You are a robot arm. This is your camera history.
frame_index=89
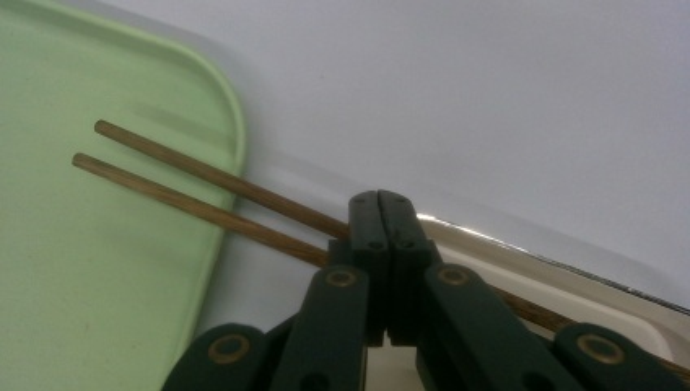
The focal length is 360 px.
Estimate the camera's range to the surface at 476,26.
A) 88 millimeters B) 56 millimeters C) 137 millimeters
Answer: C
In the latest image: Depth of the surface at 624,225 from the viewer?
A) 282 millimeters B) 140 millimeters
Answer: B
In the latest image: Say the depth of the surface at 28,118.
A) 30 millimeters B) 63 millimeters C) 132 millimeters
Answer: C
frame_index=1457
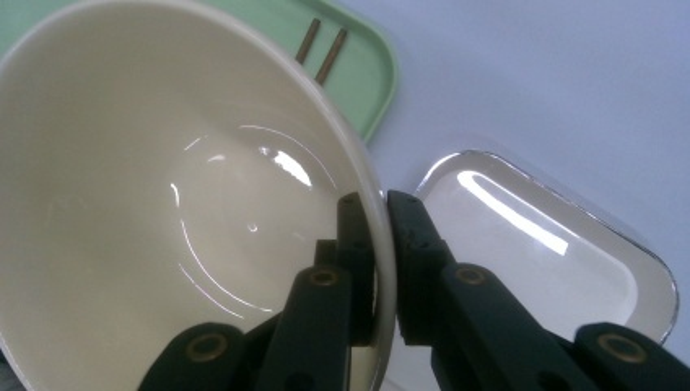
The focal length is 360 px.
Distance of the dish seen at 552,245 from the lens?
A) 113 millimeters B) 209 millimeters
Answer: B
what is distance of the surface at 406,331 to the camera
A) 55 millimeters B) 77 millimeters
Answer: B
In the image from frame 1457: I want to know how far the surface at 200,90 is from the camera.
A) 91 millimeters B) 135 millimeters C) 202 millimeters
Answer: B
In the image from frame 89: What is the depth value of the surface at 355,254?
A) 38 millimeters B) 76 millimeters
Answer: B
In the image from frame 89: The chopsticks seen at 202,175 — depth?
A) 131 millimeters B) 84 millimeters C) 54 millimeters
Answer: A
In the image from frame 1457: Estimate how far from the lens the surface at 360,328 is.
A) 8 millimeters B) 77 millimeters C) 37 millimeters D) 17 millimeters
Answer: B
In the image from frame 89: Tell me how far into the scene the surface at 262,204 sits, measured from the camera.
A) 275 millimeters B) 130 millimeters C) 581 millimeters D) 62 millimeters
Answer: B
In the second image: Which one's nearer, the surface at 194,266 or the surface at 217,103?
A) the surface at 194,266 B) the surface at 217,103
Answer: B
